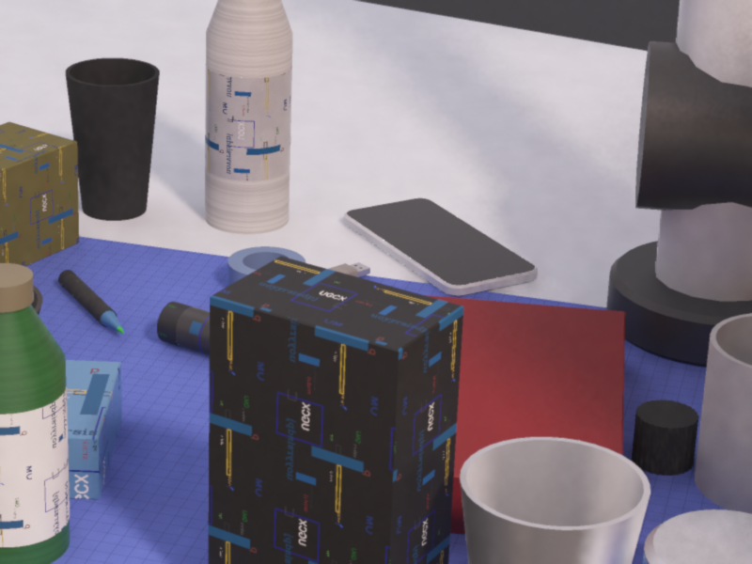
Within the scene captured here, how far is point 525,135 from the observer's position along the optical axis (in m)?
1.671

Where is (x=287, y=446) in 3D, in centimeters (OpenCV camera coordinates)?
(-4.1, 7.6, 96.0)

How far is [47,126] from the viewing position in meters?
1.648

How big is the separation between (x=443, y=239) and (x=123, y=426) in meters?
0.337

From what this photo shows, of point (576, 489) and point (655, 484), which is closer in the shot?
point (576, 489)

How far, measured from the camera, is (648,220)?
151.0 cm

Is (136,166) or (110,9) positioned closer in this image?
(136,166)

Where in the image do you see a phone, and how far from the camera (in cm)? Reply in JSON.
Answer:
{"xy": [440, 246], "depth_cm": 142.7}

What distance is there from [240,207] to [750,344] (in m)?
0.431

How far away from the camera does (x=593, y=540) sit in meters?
0.918

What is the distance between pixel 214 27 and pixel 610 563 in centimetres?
60.6

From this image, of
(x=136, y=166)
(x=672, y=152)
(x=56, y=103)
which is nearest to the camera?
(x=672, y=152)

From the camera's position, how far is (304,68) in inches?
71.33

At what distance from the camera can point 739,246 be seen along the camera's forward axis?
1.279 m

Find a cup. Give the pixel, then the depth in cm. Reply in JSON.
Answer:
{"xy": [113, 133], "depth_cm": 143.8}

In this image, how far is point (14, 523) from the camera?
1.026 meters

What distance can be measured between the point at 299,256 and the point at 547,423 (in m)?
0.297

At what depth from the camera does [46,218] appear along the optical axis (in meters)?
1.393

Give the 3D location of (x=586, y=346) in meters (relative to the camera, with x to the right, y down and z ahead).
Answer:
(0.124, 0.038, 1.225)
